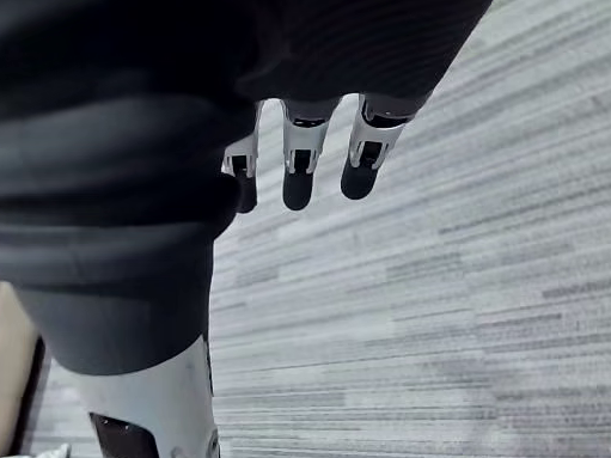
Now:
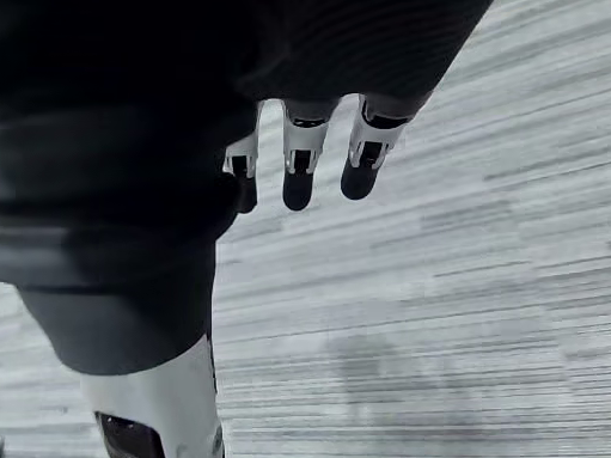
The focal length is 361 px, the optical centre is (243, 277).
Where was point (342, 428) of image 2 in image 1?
[314, 451]
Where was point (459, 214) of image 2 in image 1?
[417, 265]
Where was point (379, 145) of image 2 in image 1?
on the gripper
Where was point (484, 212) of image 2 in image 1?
[437, 263]
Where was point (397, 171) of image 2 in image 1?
[369, 226]
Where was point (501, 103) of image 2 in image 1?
[459, 162]
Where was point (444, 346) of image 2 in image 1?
[398, 382]
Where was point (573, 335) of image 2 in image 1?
[507, 377]
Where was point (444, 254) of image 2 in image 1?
[402, 300]
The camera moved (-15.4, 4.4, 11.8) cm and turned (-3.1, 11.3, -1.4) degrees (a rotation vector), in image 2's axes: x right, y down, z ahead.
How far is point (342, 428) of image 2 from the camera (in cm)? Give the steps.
In image 1: (314, 451)
Lens distortion: small
With the camera's turn undone = (314, 451) rotated by (3.1, -11.3, 1.4) degrees = (237, 425)
Disparity in x = 237 − 342 = -105 px
Pixels from centre = 237 − 243 = -6 px
Depth = (focal length × move right − pixels from centre × move ahead) / disparity = (361 × (-15.4) − (-6) × 11.8) / (-105) = (-5559.4 − (-70.8)) / (-105) = -5488.6 / (-105) = 52.3 cm
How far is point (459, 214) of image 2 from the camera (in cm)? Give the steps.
In image 1: (417, 265)
Lens distortion: small
With the camera's turn undone = (417, 265) rotated by (3.1, -11.3, 1.4) degrees = (337, 250)
Disparity in x = 337 − 459 = -122 px
Pixels from centre = 337 − 243 = 94 px
Depth = (focal length × move right − pixels from centre × move ahead) / disparity = (361 × (-15.4) − 94 × 11.8) / (-122) = (-5559.4 − 1109.2) / (-122) = -6668.6 / (-122) = 54.7 cm
